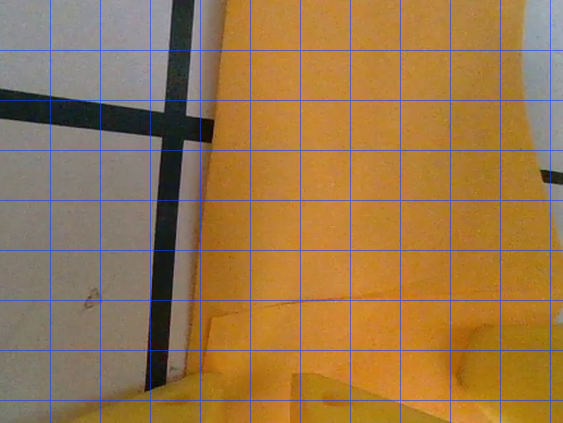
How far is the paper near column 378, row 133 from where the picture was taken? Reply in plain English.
Roughly 11.3 centimetres.
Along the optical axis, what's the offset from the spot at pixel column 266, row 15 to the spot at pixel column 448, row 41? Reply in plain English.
The spot at pixel column 448, row 41 is farther by 3.4 centimetres.
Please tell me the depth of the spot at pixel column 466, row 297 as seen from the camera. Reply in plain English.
Estimated at 14.3 centimetres.
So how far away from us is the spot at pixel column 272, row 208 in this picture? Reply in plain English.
Around 9.7 centimetres.
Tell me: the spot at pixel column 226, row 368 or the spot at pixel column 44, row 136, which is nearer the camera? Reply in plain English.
The spot at pixel column 44, row 136, it seems.
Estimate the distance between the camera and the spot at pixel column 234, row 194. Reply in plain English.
The depth is 9.1 centimetres.
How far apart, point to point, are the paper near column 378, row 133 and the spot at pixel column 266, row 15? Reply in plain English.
Close to 3.7 centimetres.
